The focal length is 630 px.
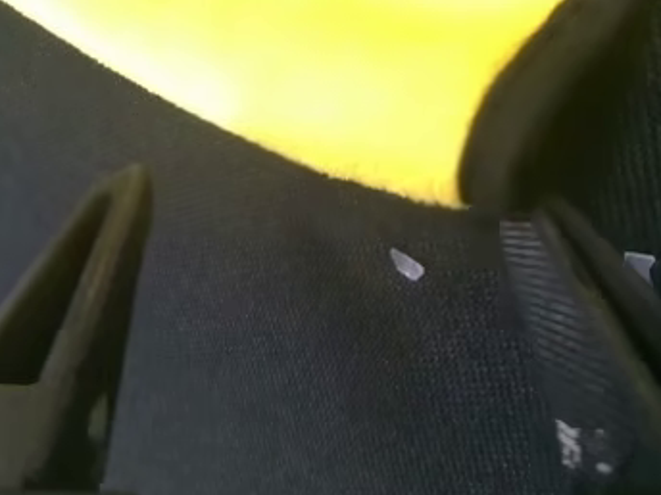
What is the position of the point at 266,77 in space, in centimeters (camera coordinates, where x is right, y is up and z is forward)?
(-1.4, 3.8, 13.7)

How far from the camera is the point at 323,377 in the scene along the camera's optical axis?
0.16m

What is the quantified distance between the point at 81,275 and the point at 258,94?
0.06 metres

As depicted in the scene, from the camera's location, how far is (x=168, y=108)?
165mm

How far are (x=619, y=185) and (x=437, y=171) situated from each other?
3.4 cm

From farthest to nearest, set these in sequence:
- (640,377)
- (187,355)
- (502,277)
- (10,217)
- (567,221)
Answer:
(10,217) > (187,355) > (502,277) > (567,221) > (640,377)

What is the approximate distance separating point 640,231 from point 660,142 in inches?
0.67

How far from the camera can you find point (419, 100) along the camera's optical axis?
0.12 metres

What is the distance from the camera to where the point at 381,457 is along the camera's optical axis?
0.16 metres

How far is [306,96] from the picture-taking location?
13.4cm

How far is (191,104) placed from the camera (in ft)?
0.48

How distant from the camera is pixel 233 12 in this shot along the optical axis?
136 mm

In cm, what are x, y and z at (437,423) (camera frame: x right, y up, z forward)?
(2.5, -4.2, 15.3)

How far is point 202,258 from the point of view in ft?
0.56

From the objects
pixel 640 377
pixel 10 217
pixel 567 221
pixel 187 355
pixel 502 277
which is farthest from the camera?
pixel 10 217

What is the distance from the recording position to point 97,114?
6.92 inches

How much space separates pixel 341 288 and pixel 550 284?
0.06 metres

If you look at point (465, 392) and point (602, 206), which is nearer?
point (602, 206)

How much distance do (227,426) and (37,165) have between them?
0.10 metres

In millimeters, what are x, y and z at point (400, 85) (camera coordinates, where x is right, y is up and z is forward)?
(14, 32, 124)

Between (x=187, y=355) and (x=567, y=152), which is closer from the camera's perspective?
(x=567, y=152)

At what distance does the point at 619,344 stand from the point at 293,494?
4.69 inches
